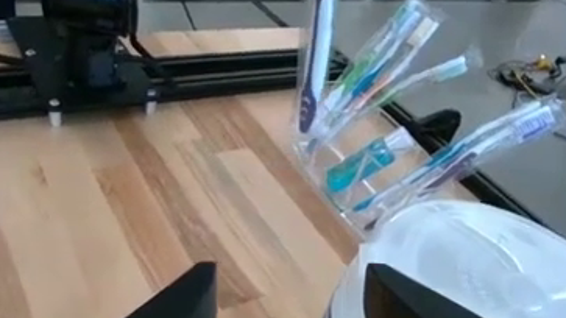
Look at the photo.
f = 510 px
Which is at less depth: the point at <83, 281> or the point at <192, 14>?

The point at <83, 281>.

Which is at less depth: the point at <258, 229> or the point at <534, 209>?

The point at <258, 229>.

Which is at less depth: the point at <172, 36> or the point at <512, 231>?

The point at <512, 231>.

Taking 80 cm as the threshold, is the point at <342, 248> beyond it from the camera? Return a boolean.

False

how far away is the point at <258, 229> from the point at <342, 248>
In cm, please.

8.2 cm.

